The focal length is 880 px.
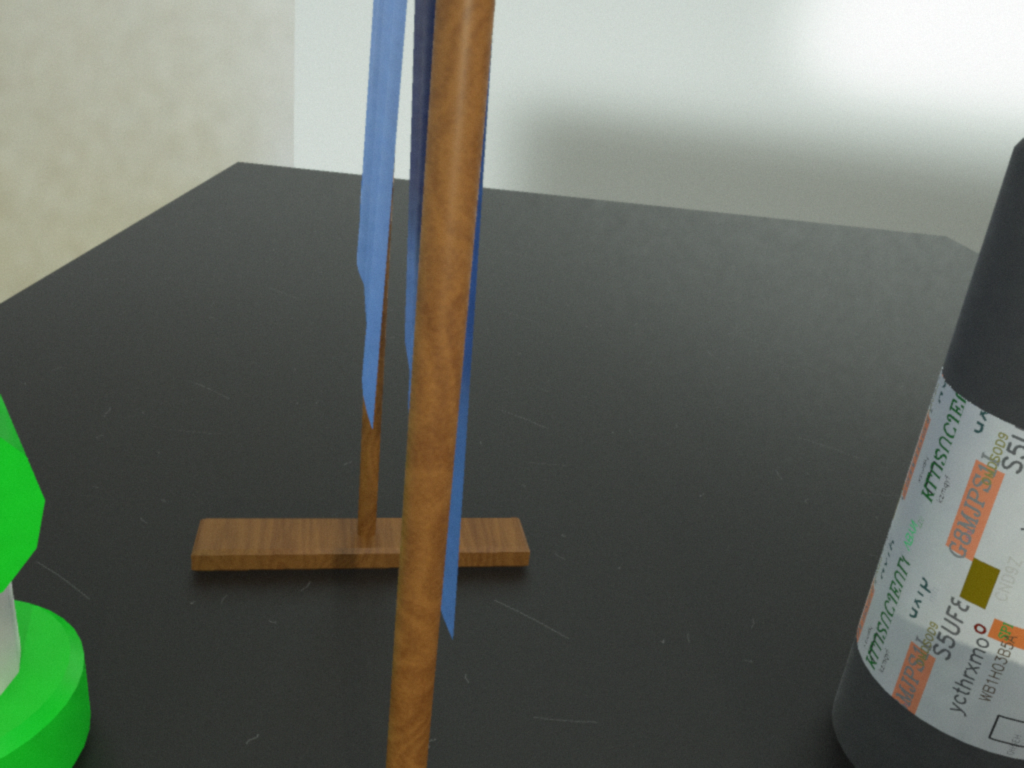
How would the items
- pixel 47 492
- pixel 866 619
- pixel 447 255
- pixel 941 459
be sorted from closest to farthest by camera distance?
pixel 447 255 < pixel 941 459 < pixel 866 619 < pixel 47 492

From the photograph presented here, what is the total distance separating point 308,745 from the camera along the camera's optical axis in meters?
0.325

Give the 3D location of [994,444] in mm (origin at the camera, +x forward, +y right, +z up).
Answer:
(279, 152, -19)

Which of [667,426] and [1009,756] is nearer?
[1009,756]

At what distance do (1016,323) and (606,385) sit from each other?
1.341 feet

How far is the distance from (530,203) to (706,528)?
0.828 m

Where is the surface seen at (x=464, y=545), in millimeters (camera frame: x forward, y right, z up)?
(433, -23, -79)

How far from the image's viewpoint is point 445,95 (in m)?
0.133

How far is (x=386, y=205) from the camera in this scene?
0.165 metres

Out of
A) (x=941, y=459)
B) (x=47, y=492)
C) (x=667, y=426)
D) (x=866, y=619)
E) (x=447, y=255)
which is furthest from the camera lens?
(x=667, y=426)

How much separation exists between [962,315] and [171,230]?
0.824 metres

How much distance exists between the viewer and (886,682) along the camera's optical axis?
1.070ft

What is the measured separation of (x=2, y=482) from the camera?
24.4cm

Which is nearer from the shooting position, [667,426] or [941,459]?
[941,459]

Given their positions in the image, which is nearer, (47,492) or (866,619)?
(866,619)

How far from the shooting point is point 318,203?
1.112 meters

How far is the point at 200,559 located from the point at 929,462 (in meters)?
0.311

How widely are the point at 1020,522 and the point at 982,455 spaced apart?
0.076 feet

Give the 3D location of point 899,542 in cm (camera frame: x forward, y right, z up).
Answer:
(32.2, 14.1, -5.8)

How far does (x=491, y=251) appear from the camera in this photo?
3.243 feet

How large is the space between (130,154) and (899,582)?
142.23 inches

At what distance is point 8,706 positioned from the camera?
0.283m

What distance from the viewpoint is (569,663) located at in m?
0.381
